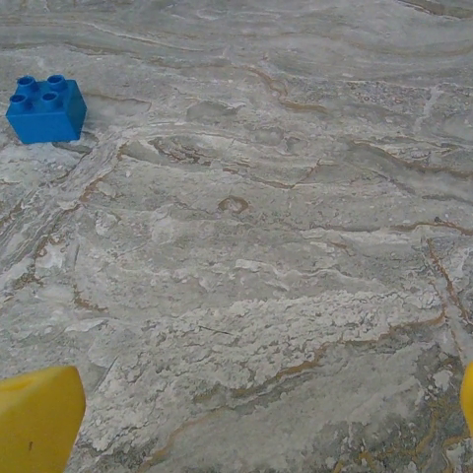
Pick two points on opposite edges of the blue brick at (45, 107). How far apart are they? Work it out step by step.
Actual size ≈ 3.5 cm
Edge pixels: (45, 81), (47, 141)
Size in the image = √((47 - 45)² + (141 - 81)²) = 60 px
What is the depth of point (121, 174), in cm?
20.6
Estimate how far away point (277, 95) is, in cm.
25.2
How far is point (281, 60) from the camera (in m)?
0.278
